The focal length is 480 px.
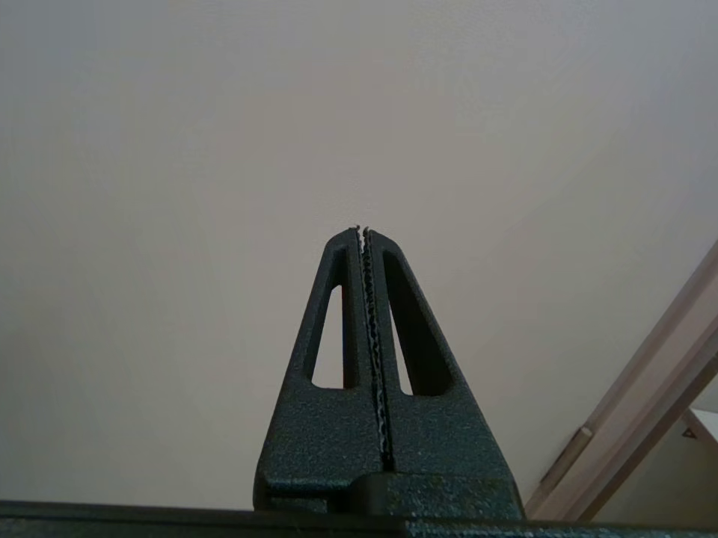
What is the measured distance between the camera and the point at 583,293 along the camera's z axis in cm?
54.0

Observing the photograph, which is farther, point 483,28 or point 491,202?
point 491,202

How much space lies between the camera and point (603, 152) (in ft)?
1.48

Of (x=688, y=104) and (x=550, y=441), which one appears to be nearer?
(x=688, y=104)

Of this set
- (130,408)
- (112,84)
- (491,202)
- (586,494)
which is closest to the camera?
(112,84)

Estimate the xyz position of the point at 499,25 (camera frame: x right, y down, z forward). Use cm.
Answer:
(10.7, -18.8, 38.1)

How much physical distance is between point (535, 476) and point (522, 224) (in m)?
0.44

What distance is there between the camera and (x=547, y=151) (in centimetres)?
44.4

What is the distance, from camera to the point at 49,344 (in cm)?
52.5

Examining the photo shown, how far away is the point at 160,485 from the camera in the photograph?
674mm

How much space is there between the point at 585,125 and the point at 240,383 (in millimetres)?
453

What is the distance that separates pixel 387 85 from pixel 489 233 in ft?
0.59

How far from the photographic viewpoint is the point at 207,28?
362 mm

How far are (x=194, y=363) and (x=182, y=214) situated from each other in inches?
7.79

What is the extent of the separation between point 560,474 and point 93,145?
2.382 feet

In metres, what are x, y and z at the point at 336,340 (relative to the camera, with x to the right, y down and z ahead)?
(-0.026, 0.078, 0.529)

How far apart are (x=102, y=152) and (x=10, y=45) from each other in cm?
10.2

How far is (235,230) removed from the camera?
1.512ft

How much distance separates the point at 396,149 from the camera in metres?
0.43

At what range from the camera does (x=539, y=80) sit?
408 millimetres

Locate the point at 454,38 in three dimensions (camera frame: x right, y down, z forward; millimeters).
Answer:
(73, -180, 383)

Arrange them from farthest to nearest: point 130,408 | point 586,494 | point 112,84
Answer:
point 586,494, point 130,408, point 112,84
